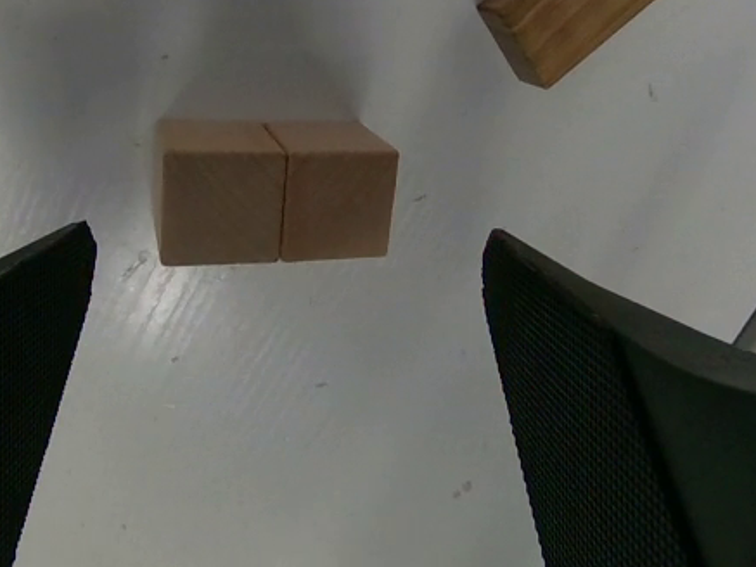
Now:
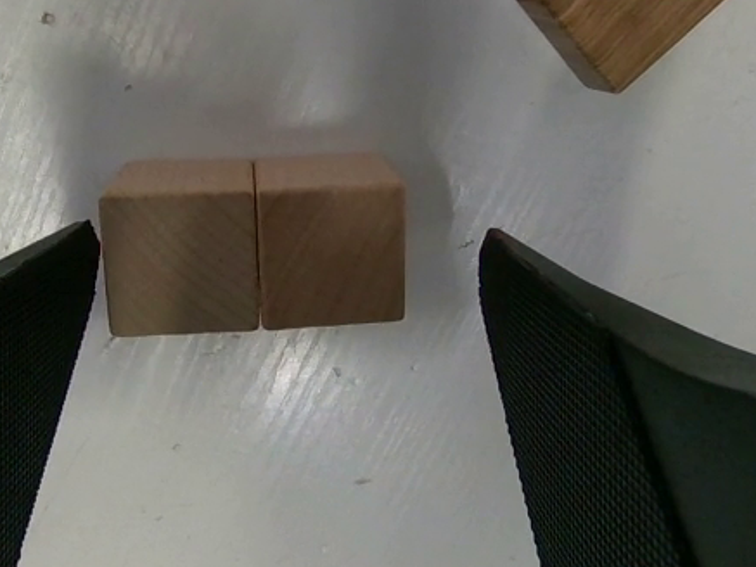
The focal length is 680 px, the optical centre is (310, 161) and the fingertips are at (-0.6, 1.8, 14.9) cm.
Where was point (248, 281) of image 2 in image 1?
[274, 224]
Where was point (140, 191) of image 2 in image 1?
[197, 148]
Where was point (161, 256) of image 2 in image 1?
[209, 202]
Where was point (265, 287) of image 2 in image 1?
[287, 229]
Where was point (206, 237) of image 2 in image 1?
[246, 188]
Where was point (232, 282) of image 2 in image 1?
[262, 224]
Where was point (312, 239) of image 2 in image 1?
[326, 192]
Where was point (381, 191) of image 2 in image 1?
[382, 157]
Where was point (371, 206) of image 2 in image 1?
[373, 168]
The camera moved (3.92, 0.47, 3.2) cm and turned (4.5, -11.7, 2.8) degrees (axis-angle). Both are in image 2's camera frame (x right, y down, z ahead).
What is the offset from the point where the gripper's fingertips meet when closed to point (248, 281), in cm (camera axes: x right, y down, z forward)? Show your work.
Same point in image 1: (274, 224)
Lens distortion: small
With the camera's turn undone = (274, 224) rotated by (-4.5, 11.7, -2.8) degrees = (419, 278)
Disparity in x = 419 - 248 = 171 px
Pixels from centre = 419 - 310 = 109 px
Depth = (focal length · move right - pixels from centre · move ahead) / disparity = (680 · 3.92 - 109 · 3.2) / 171 = (2665.6 - 348.8) / 171 = 2316.8 / 171 = 13.5 cm
Right of the camera = (x - centre x) · depth / focal length = (248 - 310) · 13.5 / 680 = -1.2 cm
Down from the camera = (y - centre y) · depth / focal length = (281 - 161) · 13.5 / 680 = 2.4 cm
From the fingertips = (right, down, depth) - fingertips = (-1.2, 2.4, 13.5) - (-0.6, 1.8, 14.9) = (-0.6, 0.6, -1.4) cm
Between the fingers? yes
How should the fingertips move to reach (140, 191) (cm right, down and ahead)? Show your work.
Same point in image 1: (197, 148)
Lens distortion: small
With the camera's turn undone = (197, 148) rotated by (-4.5, 11.7, -2.8) degrees = (338, 204)
Disparity in x = 338 - 140 = 198 px
Pixels from centre = 338 - 310 = 28 px
Depth = (focal length · move right - pixels from centre · move ahead) / disparity = (680 · 3.92 - 28 · 3.2) / 198 = (2665.6 - 89.6) / 198 = 2576 / 198 = 13.0 cm
Right of the camera = (x - centre x) · depth / focal length = (140 - 310) · 13.0 / 680 = -3.2 cm
Down from the camera = (y - centre y) · depth / focal length = (191 - 161) · 13.0 / 680 = 0.6 cm
From the fingertips = (right, down, depth) - fingertips = (-3.2, 0.6, 13.0) - (-0.6, 1.8, 14.9) = (-2.6, -1.2, -1.9) cm
Between the fingers? no
